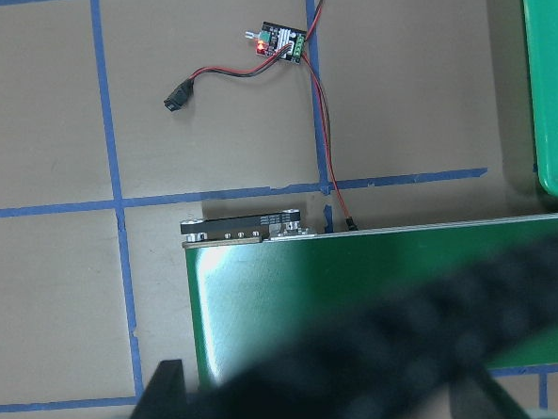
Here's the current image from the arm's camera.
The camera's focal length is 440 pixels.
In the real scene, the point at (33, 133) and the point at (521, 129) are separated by 55.4cm, point to point.
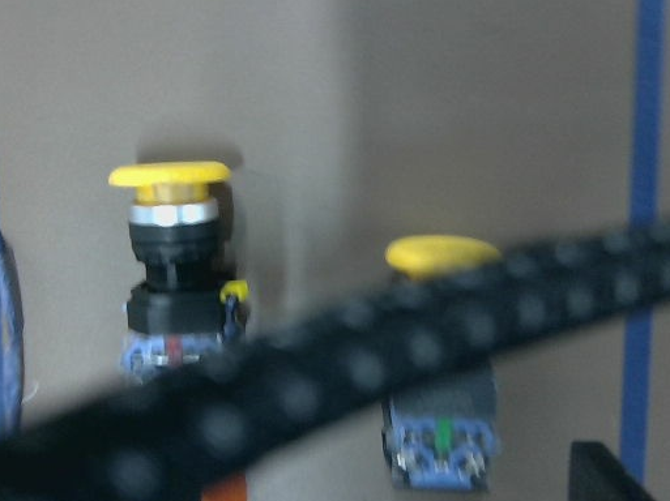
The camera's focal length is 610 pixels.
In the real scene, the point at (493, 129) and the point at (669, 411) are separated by 12.4cm, point to point.
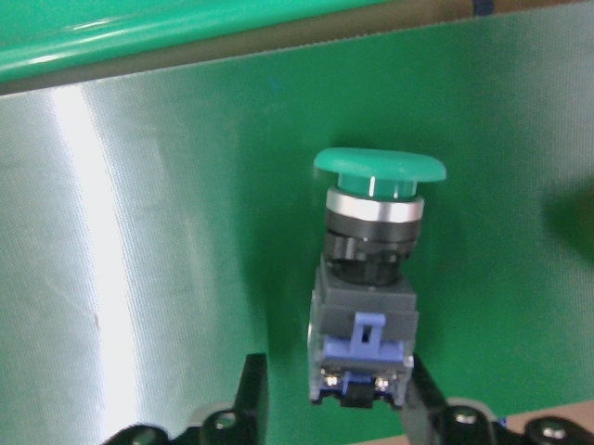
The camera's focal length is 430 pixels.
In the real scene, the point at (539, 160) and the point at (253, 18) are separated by 12.3cm, point to point.
